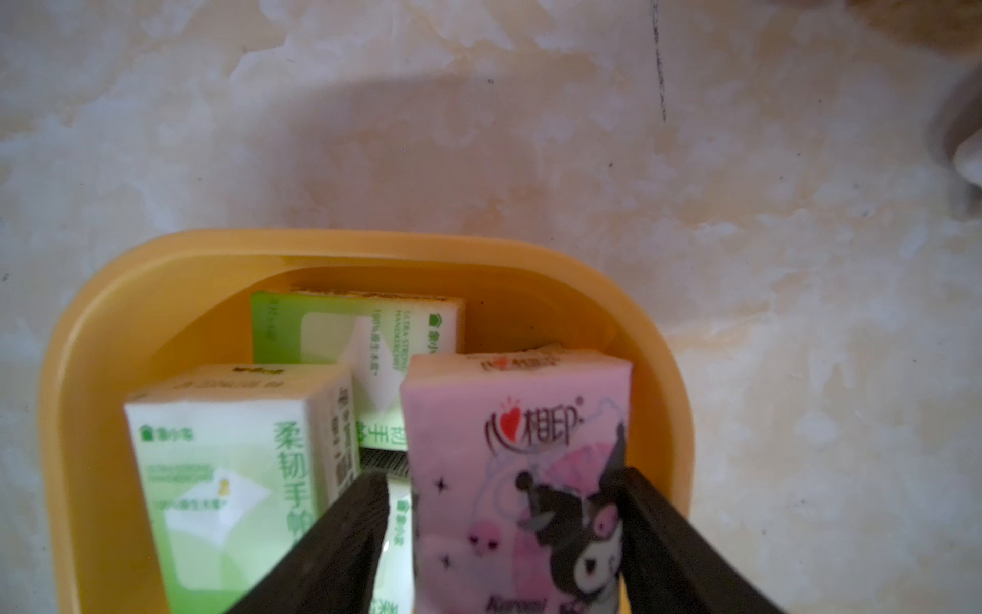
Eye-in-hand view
Give the straight-line distance between the yellow-orange storage box located at (95, 330) and the tool tip. [mm]
Approximately 116 mm
Give the straight-line distance between the pink pack located at (510, 424) and the tool tip. [mm]
Approximately 33 mm
